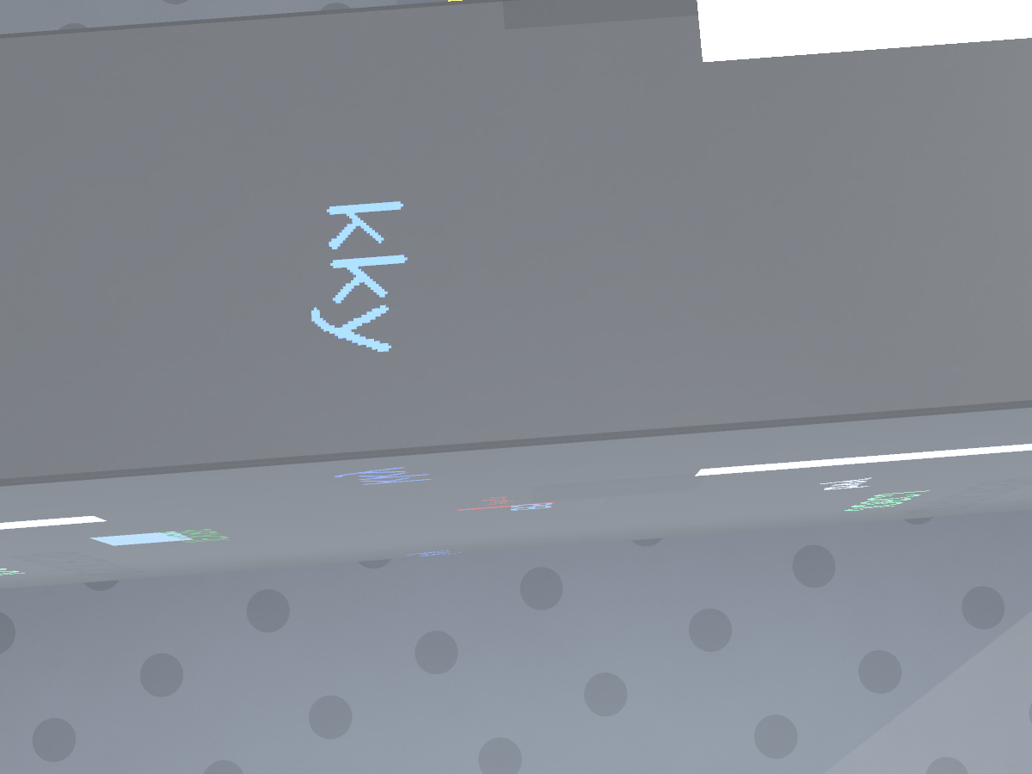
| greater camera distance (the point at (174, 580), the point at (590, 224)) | the point at (174, 580) |
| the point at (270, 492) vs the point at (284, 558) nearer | the point at (270, 492) |
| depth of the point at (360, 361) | 23.3 cm |
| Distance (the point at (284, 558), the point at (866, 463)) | 14.6 cm |
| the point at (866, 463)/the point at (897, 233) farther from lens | the point at (866, 463) |
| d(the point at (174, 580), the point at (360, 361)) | 20.1 cm |
